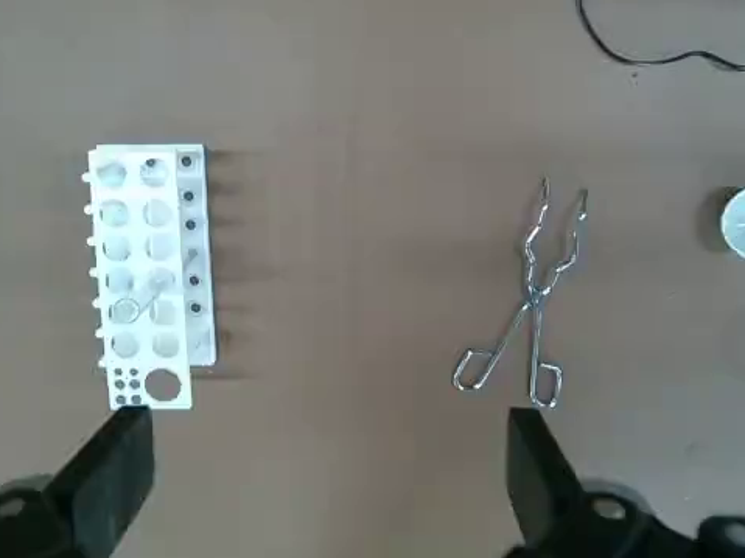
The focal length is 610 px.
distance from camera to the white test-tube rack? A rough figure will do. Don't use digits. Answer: four hundred ninety-two millimetres
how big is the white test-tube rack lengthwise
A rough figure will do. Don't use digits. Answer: two hundred twenty-three millimetres
